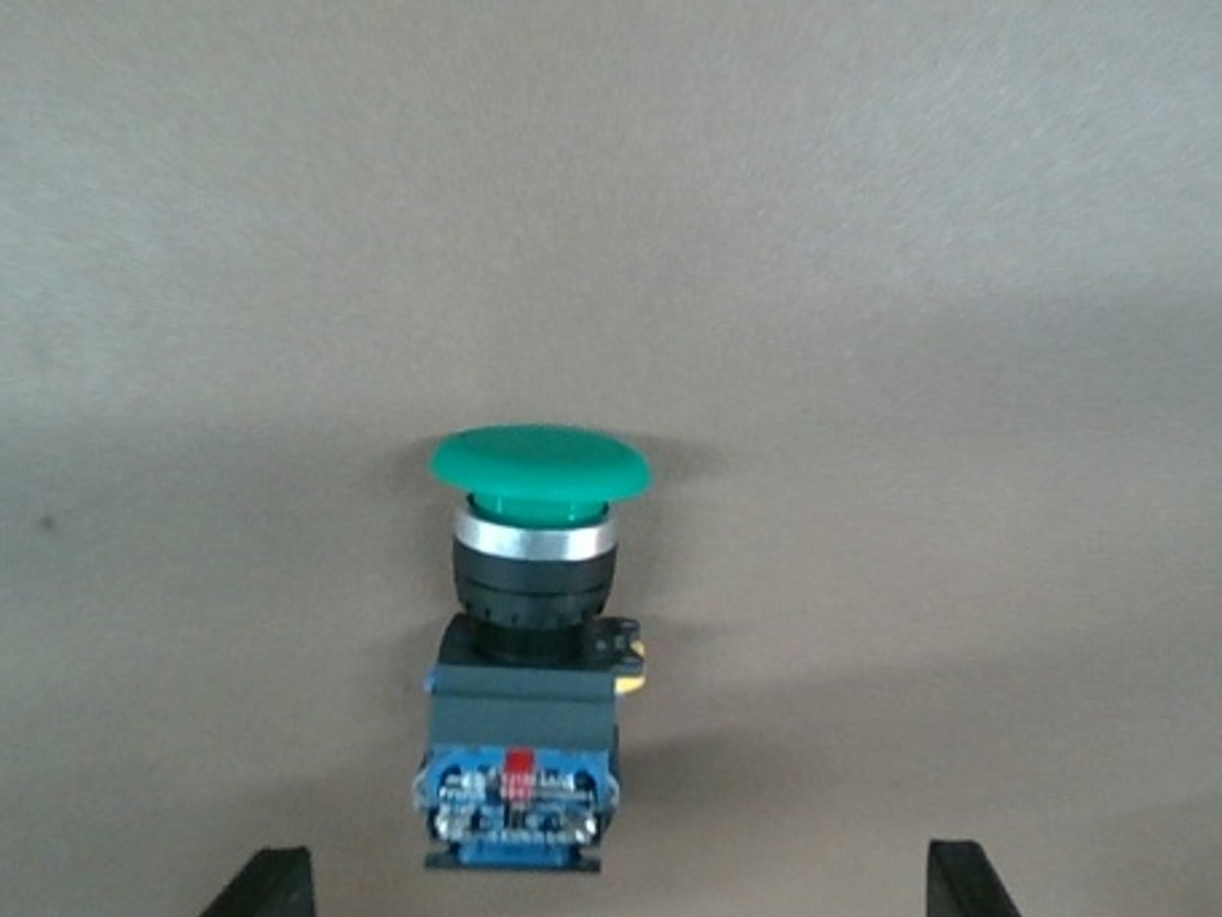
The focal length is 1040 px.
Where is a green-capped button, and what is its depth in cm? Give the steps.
Pixel: (531, 475)
Endpoints: (438, 475), (649, 475)
Apparent size = 649 − 438 = 211 px
True size ≈ 3.7 cm
Depth = focal length × true size / apparent size = 1040 × 3.7 / 211 = 18.2 cm
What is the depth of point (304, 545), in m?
0.203
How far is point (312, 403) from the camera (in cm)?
19.8
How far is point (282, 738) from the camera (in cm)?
20.8
